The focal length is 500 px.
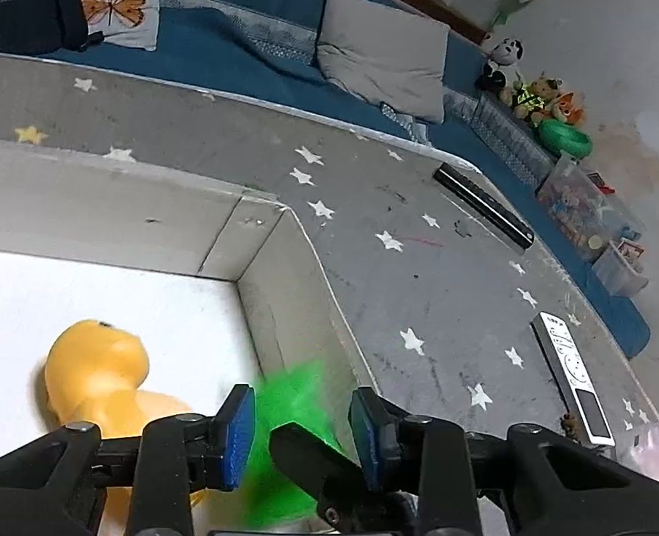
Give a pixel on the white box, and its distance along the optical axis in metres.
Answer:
(275, 235), 0.294 metres

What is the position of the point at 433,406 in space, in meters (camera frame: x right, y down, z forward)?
(0.073, 0.096, 0.333)

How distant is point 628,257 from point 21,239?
204.3cm

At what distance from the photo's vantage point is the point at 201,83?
1280 millimetres

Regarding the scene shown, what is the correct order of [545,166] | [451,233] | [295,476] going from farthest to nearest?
[545,166] > [451,233] > [295,476]

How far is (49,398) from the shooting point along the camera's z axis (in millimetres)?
184

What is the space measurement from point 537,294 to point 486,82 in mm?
2047

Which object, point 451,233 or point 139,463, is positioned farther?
point 451,233

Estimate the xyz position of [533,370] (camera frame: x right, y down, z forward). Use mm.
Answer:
(191, 95, 433)

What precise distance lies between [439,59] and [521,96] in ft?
1.68

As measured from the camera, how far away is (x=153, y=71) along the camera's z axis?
1.20 meters

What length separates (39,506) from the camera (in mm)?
60

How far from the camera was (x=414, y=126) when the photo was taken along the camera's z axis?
1.85 metres

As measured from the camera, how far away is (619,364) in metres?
0.55

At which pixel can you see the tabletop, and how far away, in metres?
(434, 288), 0.444 metres

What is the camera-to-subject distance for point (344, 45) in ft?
5.99

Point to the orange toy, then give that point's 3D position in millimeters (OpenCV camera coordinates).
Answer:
[97, 374], at (-91, 42, 179)

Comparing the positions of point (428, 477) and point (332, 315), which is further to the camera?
point (332, 315)

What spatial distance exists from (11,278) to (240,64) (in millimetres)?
1448

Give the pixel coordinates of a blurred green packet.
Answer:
(279, 495)

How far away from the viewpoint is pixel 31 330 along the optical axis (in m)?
0.22
